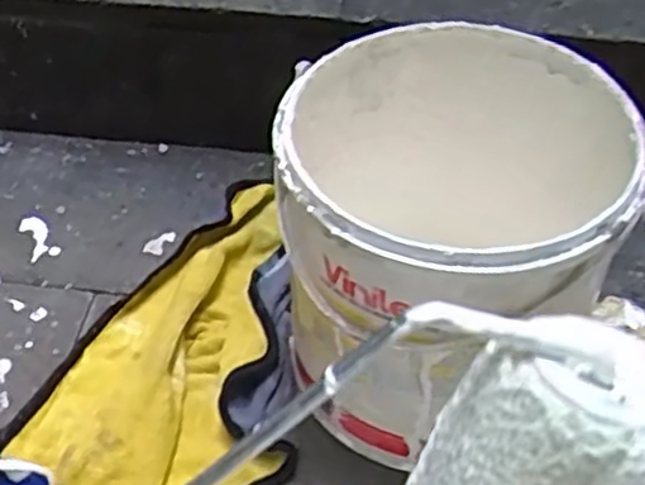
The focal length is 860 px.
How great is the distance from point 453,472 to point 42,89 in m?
0.553

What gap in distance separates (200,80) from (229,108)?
31mm

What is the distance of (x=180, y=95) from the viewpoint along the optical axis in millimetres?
670

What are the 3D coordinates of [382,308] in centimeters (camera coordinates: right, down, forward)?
(2.9, 3.1, 41.2)

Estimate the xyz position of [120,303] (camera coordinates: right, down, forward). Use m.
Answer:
(-0.139, 0.042, 0.590)

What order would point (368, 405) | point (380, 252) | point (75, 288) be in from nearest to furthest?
point (380, 252)
point (368, 405)
point (75, 288)

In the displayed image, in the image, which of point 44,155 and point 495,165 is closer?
point 495,165

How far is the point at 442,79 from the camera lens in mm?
510

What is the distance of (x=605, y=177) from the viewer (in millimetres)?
457

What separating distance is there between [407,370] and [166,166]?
33.2 centimetres

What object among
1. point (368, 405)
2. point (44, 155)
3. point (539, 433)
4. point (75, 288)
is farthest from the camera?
point (44, 155)

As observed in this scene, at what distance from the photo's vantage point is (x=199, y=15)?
0.614 metres

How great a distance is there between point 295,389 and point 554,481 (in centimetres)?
34.8

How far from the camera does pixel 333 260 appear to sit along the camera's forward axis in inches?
16.18

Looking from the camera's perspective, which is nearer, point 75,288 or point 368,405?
point 368,405

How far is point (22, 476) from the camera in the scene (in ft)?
0.858

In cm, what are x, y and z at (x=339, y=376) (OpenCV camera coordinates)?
(0.4, 3.4, 21.7)

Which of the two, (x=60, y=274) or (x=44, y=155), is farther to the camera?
(x=44, y=155)

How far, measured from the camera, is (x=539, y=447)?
0.205m

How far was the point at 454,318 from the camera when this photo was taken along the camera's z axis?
209mm

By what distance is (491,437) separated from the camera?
0.705 feet

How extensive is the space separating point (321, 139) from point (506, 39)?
118 mm

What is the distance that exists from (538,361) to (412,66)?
0.323m
